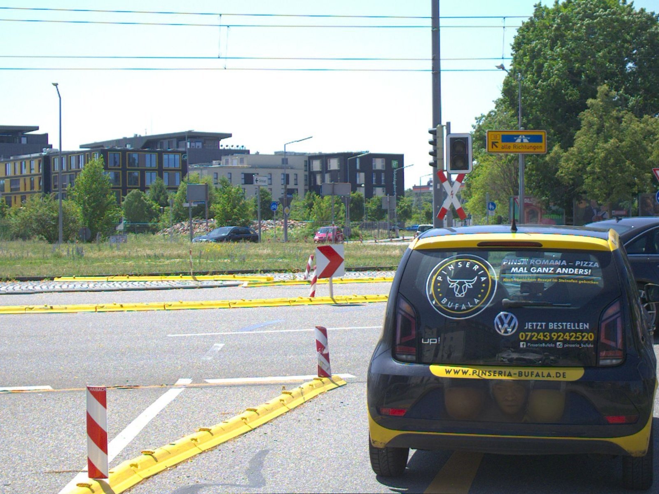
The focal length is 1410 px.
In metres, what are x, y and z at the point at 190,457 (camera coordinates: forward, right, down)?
(8.82, -0.87, 1.31)

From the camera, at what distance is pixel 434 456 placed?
7.49m

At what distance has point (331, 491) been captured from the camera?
805cm

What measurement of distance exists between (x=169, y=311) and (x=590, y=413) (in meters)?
14.1

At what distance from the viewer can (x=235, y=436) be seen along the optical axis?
31.8 ft

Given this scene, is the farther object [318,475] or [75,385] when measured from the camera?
[75,385]

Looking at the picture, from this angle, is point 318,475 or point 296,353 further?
point 296,353

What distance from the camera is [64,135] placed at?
820 centimetres

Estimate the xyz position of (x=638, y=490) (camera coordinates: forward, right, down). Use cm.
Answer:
(755, 165, 129)

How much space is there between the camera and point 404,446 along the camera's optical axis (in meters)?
7.54

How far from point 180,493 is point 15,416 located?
11.0 feet

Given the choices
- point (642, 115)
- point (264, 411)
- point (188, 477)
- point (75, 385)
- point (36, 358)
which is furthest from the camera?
point (642, 115)

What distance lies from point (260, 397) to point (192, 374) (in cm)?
178

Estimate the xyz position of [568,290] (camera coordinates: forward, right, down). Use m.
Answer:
(7.52, 1.27, 0.23)

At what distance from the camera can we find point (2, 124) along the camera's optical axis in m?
8.21

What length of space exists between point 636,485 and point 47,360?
27.7 feet

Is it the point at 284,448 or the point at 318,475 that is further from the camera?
the point at 284,448

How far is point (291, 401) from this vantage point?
443 inches

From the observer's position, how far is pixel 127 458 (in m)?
8.00

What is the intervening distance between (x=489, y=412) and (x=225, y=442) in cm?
260

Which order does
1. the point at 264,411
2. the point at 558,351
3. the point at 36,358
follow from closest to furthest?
the point at 558,351 → the point at 264,411 → the point at 36,358

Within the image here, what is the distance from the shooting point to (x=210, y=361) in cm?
1471

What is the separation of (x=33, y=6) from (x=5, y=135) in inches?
30.3
